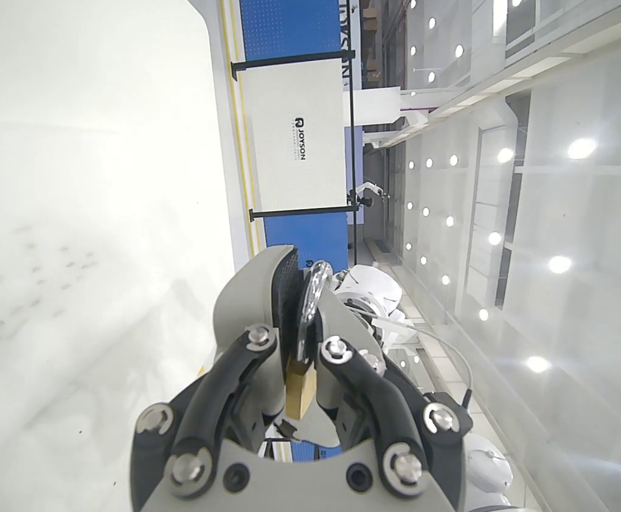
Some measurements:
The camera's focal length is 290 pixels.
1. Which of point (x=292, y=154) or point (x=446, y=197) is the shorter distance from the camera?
point (x=292, y=154)
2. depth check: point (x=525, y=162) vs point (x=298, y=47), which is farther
point (x=525, y=162)
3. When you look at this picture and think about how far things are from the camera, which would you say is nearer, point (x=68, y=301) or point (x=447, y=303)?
point (x=68, y=301)
